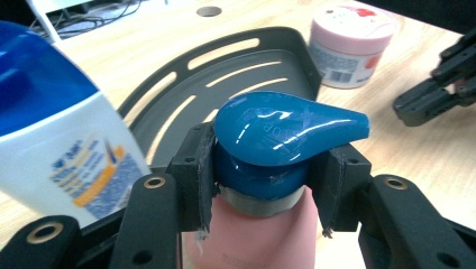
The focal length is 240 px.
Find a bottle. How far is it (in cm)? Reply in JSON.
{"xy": [73, 165], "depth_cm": 10.5}
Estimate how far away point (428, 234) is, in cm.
5.1
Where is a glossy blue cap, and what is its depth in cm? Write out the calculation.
Pixel: (276, 128)
Opposite edges: (216, 129), (368, 129)
Apparent size = 368 - 216 = 152 px
Physical size ≈ 5.1 cm
Distance from the camera = focal length * physical size / apparent size = 240 * 5.1 / 152 = 8.1 cm
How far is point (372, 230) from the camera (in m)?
0.07
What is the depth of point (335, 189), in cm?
7.7
